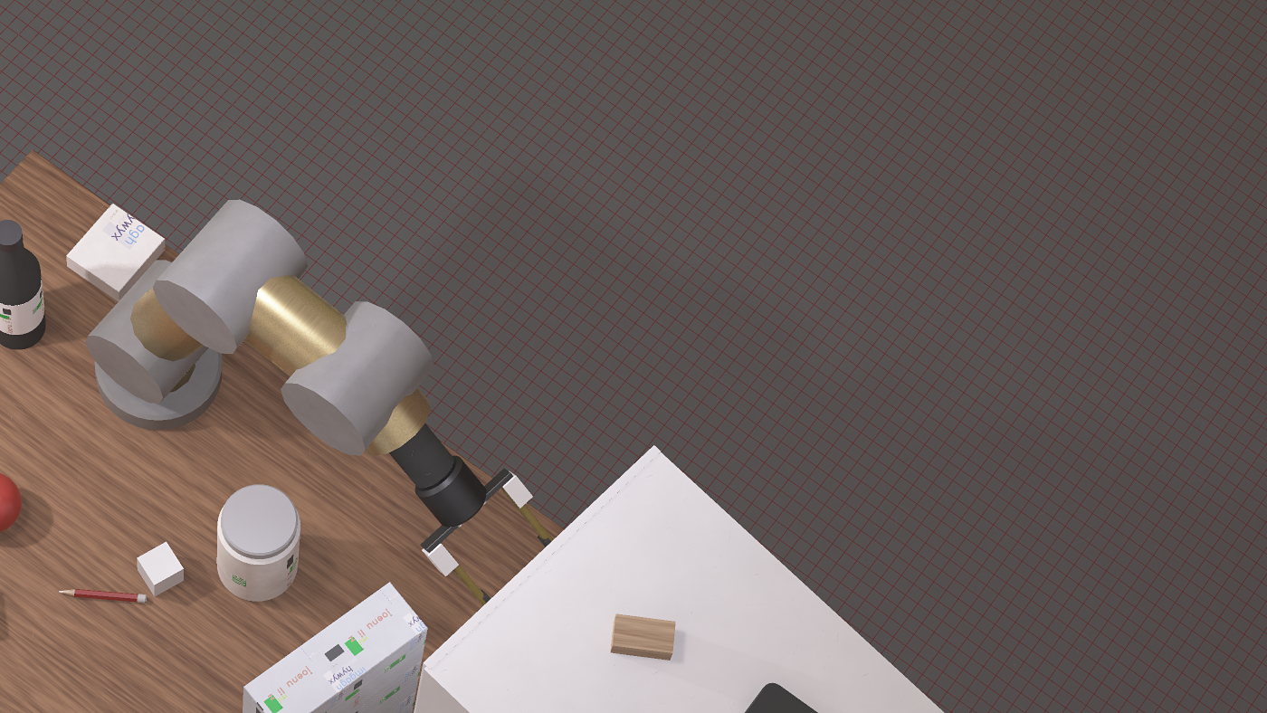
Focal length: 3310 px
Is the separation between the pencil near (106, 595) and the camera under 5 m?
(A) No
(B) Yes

B

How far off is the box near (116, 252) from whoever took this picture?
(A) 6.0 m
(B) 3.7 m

B

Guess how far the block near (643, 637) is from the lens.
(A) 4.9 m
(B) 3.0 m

B

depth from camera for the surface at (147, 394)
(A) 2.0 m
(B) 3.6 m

B

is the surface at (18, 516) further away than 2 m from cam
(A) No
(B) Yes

B

